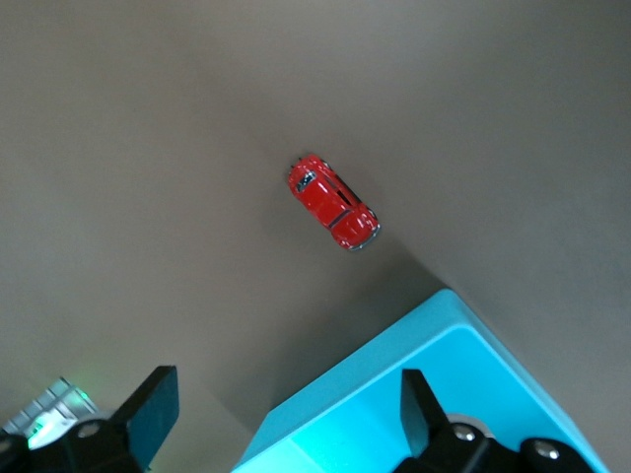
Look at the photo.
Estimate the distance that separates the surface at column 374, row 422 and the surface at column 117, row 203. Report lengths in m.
0.408 metres
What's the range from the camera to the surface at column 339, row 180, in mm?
389 millimetres
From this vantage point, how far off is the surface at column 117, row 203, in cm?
44.8 centimetres
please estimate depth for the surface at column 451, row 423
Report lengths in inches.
4.3 inches
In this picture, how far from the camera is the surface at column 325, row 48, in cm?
37.0 centimetres
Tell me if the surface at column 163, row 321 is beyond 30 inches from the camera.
no
